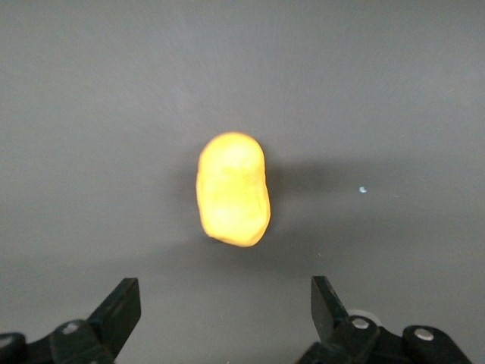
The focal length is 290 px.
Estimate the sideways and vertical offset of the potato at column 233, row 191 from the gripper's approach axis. right by 0.002m and up by 0.052m
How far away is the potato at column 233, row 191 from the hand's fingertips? roughly 0.087m
